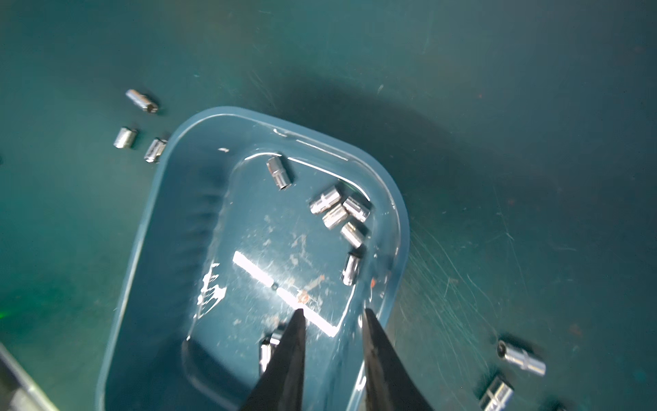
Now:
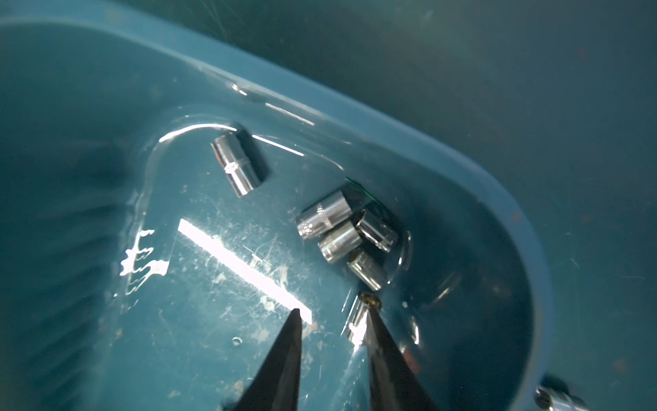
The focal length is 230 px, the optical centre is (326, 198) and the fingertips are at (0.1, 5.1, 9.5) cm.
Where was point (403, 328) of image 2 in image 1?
[373, 271]
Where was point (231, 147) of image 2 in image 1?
[276, 163]
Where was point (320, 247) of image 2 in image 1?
[324, 220]
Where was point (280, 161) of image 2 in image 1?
[302, 171]
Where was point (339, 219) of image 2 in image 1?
[333, 202]
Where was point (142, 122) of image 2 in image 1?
[235, 153]
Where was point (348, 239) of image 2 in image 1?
[339, 214]
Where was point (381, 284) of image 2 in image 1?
[361, 241]
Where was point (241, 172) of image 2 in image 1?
[281, 177]
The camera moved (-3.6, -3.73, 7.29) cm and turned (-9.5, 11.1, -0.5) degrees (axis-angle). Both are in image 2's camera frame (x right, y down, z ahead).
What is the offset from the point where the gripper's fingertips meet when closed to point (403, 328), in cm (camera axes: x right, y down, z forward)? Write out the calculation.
Same point in image 1: (373, 271)
Lens distortion: small
Corrected for the turn = (373, 271) rotated by (9.5, -11.1, 0.5) degrees = (326, 230)
Parallax in y = 230 - 328 = -98 px
Pixels from centre = 230 - 198 = 32 px
Depth = (focal length * move down - pixels from centre * move ahead) / parallax = (230 * (-3.73) - 32 * 7.29) / (-98) = (-857.9 - 233.28) / (-98) = -1091.18 / (-98) = 11.1 cm
Right of the camera: about 3.7 cm
Down from the camera: about 5.8 cm
Offset = (right, down, depth) - fingertips = (3.7, 5.8, 11.1) - (0.1, 5.1, 9.5) = (3.6, 0.7, 1.6) cm
Between the fingers? maybe
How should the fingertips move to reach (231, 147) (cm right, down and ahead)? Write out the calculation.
Same point in image 1: (276, 163)
Lens distortion: small
Corrected for the turn = (276, 163) rotated by (9.5, -11.1, 0.5) degrees = (224, 118)
Parallax in y = 118 - 147 = -29 px
Pixels from centre = 118 - 198 = -80 px
Depth = (focal length * move down - pixels from centre * move ahead) / parallax = (230 * (-3.73) - (-80) * 7.29) / (-29) = (-857.9 - (-583.2)) / (-29) = -274.7 / (-29) = 9.5 cm
Right of the camera = (x - centre x) * depth / focal length = (231 - 326) * 9.5 / 230 = -3.9 cm
Down from the camera = (y - centre y) * depth / focal length = (147 - 198) * 9.5 / 230 = -2.1 cm
Offset = (right, down, depth) - fingertips = (-3.9, -2.1, 9.5) - (0.1, 5.1, 9.5) = (-4.0, -7.2, 0.0) cm
Between the fingers? no
